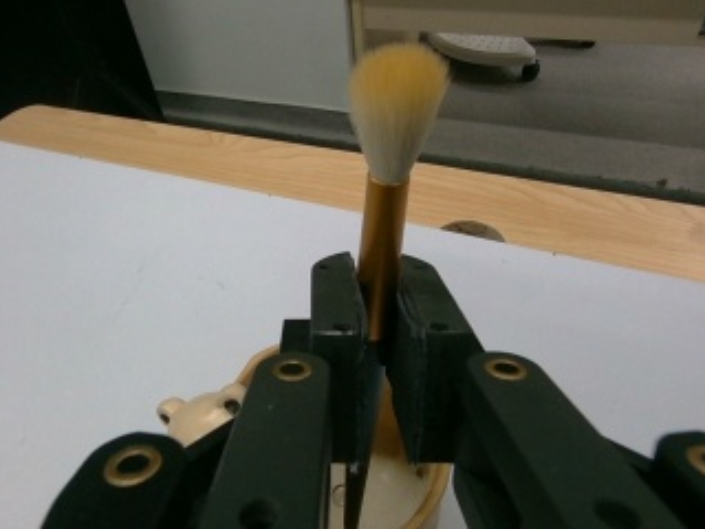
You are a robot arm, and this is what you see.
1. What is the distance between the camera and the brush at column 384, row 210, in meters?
0.089 meters or so.
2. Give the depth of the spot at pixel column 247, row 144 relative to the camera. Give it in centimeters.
The depth is 44.5 centimeters.
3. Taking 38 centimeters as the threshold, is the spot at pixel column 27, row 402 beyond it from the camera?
no
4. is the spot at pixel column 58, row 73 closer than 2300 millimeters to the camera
yes
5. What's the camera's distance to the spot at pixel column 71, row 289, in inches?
12.1 inches, roughly.
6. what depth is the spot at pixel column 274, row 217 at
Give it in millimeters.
Approximately 341 millimeters.
